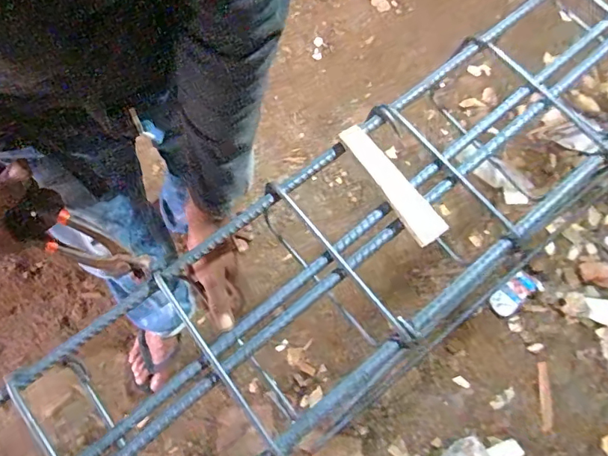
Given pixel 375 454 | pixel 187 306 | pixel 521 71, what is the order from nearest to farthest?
1. pixel 521 71
2. pixel 187 306
3. pixel 375 454

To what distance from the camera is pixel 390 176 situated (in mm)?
511

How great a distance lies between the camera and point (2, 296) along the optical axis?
1109 mm

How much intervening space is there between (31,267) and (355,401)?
86.4 centimetres

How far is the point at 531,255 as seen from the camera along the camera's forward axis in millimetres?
1337

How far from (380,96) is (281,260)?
0.575 metres

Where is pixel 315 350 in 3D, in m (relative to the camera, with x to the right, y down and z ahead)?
(0.017, 0.293, 1.234)

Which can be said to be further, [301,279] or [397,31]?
[397,31]

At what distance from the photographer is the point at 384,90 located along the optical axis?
1.412 meters

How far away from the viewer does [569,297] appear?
1333 millimetres

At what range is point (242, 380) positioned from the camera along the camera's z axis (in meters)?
1.181

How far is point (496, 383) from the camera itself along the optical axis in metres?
1.289

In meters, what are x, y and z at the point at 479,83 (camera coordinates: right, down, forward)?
(0.505, -0.435, 1.453)

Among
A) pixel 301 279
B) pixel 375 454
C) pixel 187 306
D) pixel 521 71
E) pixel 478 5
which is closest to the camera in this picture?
pixel 301 279

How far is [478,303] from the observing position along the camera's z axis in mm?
1316

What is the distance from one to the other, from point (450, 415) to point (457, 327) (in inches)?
7.90

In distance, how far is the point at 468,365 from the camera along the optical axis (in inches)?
50.85

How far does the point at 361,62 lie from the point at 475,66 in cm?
32.8

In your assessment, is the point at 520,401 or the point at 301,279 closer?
the point at 301,279

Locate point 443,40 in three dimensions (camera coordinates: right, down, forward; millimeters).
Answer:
(431, -598, 1520)

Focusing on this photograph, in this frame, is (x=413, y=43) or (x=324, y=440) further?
(x=413, y=43)

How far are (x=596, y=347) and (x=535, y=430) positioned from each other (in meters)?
0.256

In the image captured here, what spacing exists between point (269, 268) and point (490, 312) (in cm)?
56.3
